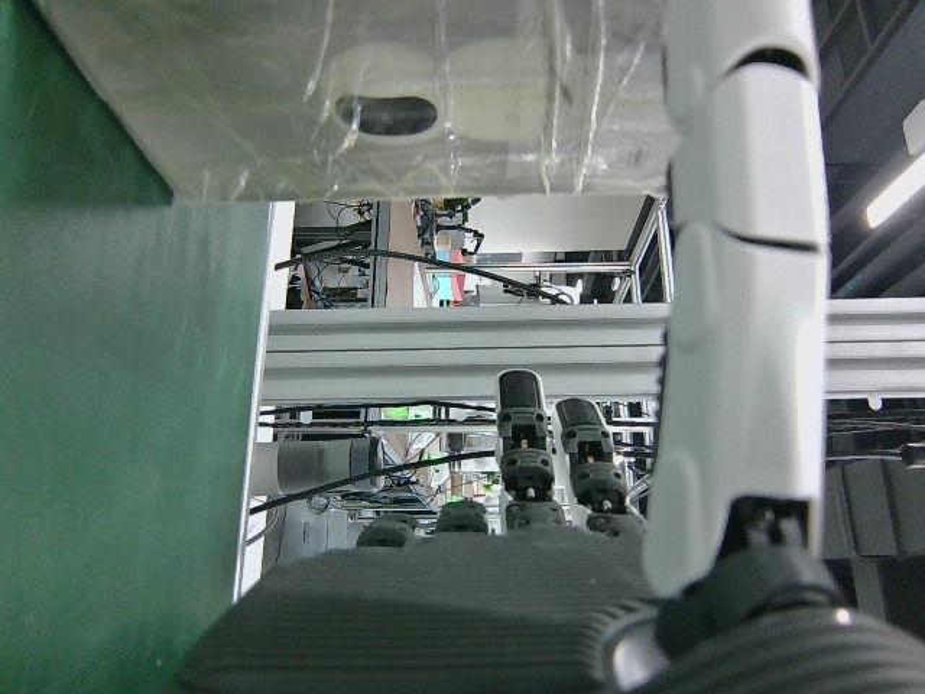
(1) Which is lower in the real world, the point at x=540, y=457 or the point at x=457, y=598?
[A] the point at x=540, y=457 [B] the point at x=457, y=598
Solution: B
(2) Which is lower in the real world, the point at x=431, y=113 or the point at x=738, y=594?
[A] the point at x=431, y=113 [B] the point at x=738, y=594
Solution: A
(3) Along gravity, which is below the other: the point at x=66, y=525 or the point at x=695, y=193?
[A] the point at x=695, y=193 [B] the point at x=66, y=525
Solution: B
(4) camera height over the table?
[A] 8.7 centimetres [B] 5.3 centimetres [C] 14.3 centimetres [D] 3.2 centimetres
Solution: A
